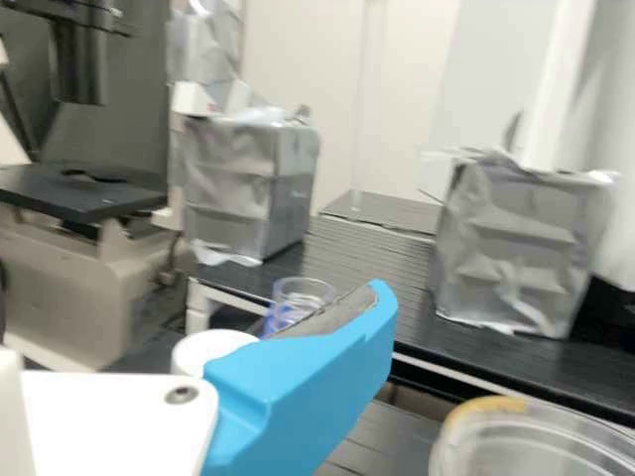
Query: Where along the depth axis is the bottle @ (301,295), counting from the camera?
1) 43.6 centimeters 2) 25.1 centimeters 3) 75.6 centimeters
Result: 2)
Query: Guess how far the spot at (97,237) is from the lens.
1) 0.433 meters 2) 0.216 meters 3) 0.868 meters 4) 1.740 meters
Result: 1)
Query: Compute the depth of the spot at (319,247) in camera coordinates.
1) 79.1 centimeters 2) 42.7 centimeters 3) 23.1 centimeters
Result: 2)
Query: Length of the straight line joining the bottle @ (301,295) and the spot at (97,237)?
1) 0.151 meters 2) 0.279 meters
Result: 2)
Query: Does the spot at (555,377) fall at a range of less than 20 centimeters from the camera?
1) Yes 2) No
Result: 2)
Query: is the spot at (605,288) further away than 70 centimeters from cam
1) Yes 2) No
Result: 2)
